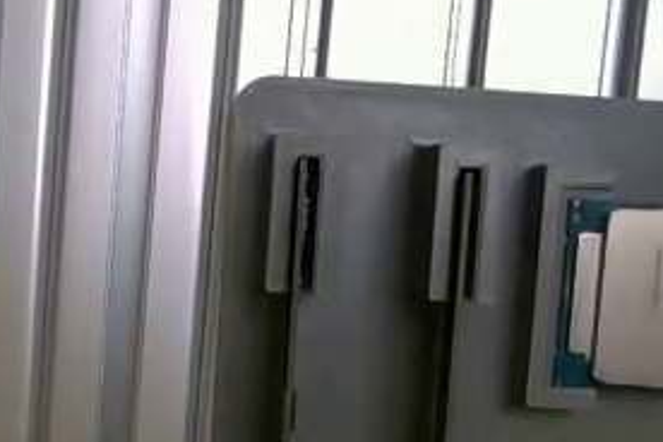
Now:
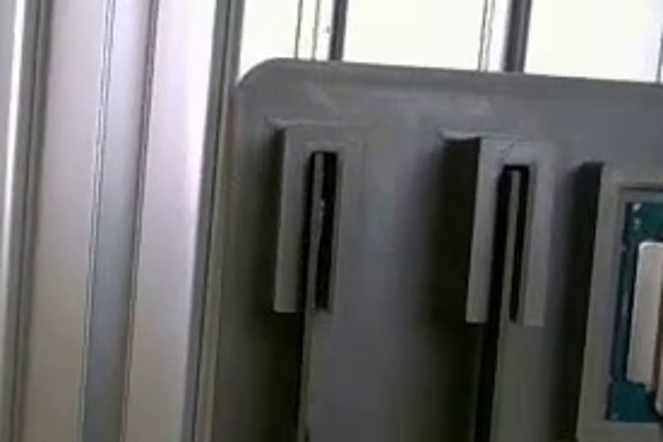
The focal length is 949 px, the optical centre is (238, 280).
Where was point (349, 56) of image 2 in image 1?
[332, 73]
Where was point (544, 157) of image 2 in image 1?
[494, 160]
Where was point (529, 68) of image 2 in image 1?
[487, 83]
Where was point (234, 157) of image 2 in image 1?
[232, 162]
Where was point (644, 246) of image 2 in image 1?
[583, 237]
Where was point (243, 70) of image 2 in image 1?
[241, 86]
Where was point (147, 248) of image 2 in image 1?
[158, 240]
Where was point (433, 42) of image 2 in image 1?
[404, 61]
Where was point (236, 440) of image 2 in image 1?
[235, 405]
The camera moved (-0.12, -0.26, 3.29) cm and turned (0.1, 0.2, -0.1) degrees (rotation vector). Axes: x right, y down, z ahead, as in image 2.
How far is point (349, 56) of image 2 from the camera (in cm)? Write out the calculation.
Same point in image 1: (332, 73)
Lens distortion: small
Without the rotation = (332, 73) rotated by (-0.1, -0.2, 0.1) degrees = (329, 75)
Parallax in x = 329 - 349 = -20 px
Pixels from centre = 329 - 238 = 91 px
Depth = (focal length · move right - pixels from centre · move ahead) / parallax = (949 · (-0.12) - 91 · 3.29) / (-20) = (-113.88 - 299.39) / (-20) = -413.27 / (-20) = 20.7 cm
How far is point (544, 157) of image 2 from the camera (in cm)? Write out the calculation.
Same point in image 1: (494, 160)
Lens distortion: small
Without the rotation = (494, 160) rotated by (-0.1, -0.2, 0.1) degrees = (491, 162)
Parallax in x = 491 - 544 = -53 px
Pixels from centre = 491 - 238 = 253 px
Depth = (focal length · move right - pixels from centre · move ahead) / parallax = (949 · (-0.12) - 253 · 3.29) / (-53) = (-113.88 - 832.37) / (-53) = -946.25 / (-53) = 17.9 cm
